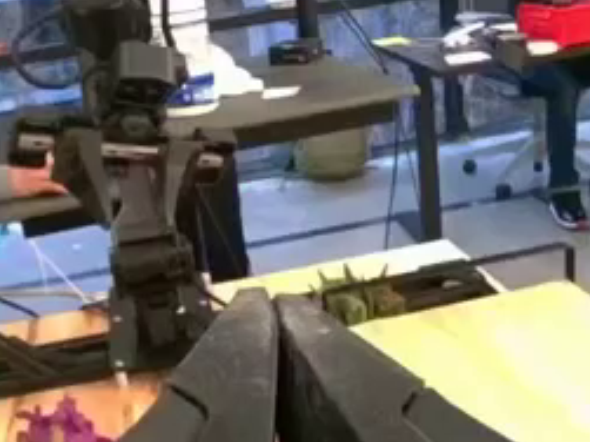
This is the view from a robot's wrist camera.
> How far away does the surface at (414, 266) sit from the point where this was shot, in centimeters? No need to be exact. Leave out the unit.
99
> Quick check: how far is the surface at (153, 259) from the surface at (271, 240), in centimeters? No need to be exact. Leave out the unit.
245
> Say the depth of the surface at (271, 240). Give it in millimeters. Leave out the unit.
3186
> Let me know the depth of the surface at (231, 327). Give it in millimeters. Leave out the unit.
91
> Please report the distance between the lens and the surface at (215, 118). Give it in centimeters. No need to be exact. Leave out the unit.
129
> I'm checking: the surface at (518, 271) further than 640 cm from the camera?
No.
